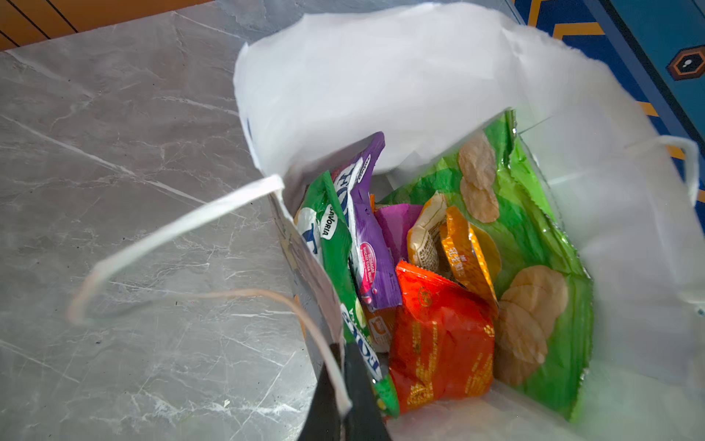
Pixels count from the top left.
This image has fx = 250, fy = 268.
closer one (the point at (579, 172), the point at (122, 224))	The point at (579, 172)
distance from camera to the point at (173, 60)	0.360 metres
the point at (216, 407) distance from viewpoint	0.287 metres
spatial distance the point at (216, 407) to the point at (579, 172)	0.391 metres
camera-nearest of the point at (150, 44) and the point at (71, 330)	The point at (71, 330)
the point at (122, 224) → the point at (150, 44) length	0.249 metres
